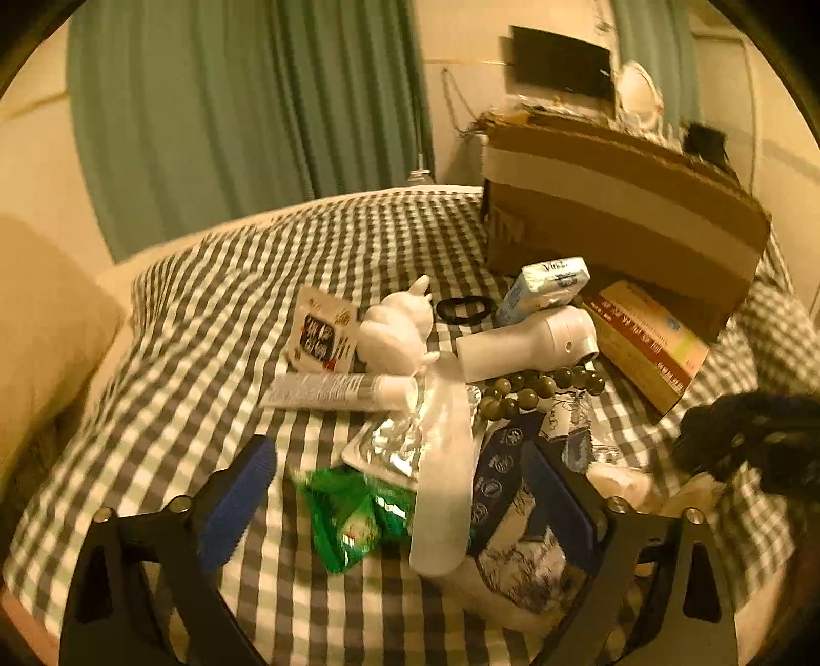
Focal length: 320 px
the white tube seen at <328, 392> breadth	23 millimeters
distance camera to the green packet seen at <357, 512>	127 millimeters
